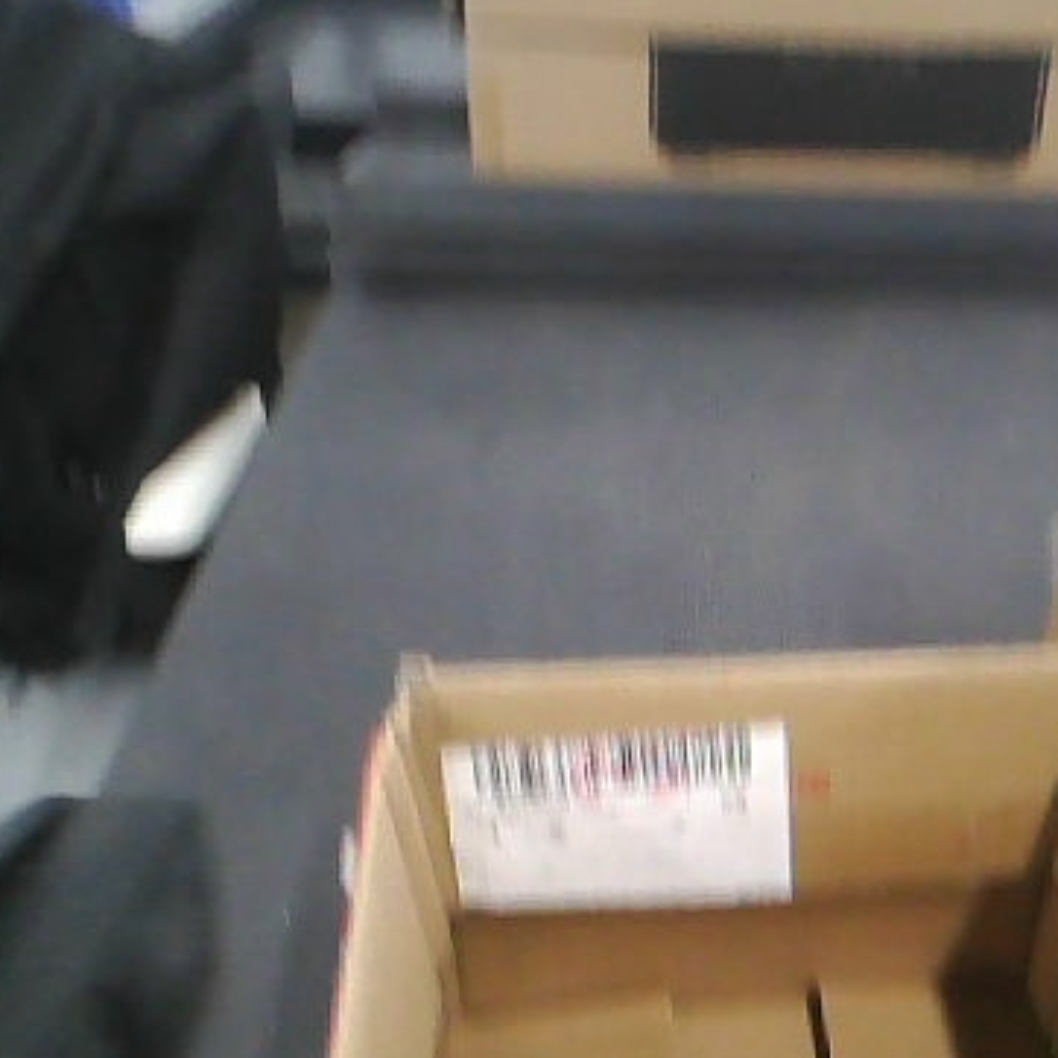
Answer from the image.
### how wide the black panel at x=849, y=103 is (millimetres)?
I'd estimate 58 mm.

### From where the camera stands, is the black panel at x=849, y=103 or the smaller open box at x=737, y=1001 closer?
Should be the smaller open box.

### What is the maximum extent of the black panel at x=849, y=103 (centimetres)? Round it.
I make the black panel at x=849, y=103 about 24 cm.

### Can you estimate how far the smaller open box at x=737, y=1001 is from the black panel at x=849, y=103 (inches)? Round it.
Just about 22 in.

